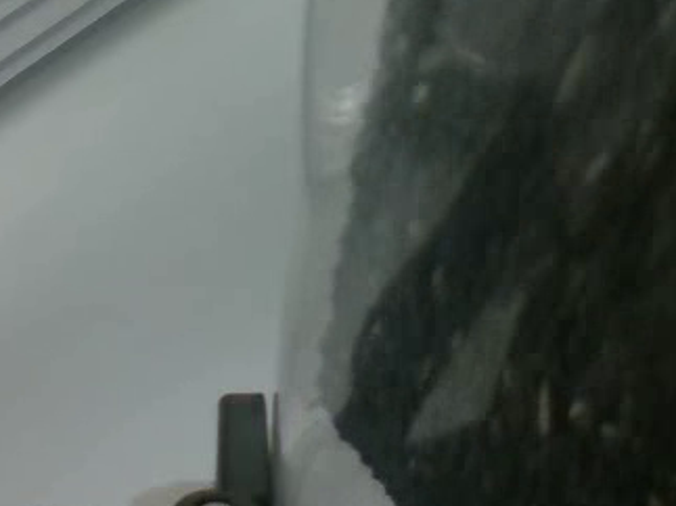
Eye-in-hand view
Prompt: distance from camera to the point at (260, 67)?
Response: 84.4 centimeters.

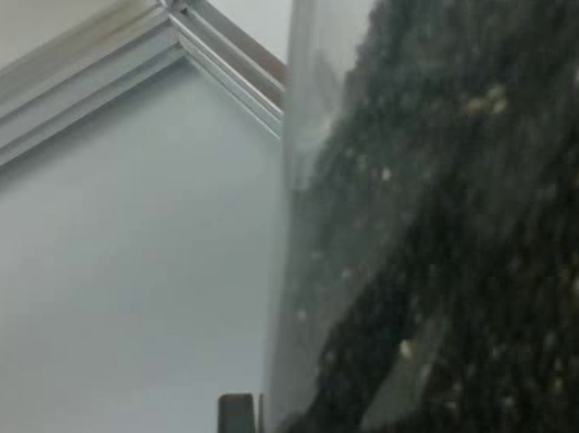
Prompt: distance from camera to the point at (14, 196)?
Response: 86.8 centimeters.

